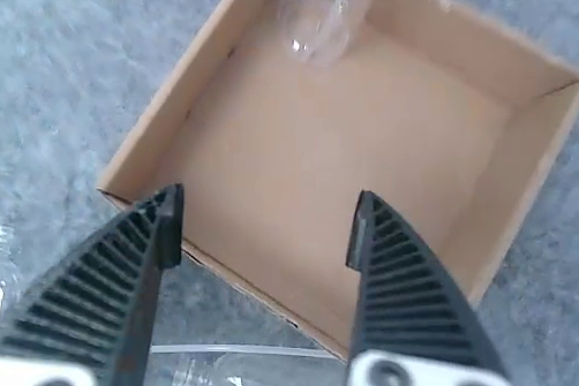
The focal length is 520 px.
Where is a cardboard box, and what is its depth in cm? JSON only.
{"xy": [445, 115], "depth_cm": 27.8}
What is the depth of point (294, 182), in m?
0.27
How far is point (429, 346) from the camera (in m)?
0.08
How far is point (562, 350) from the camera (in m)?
0.25
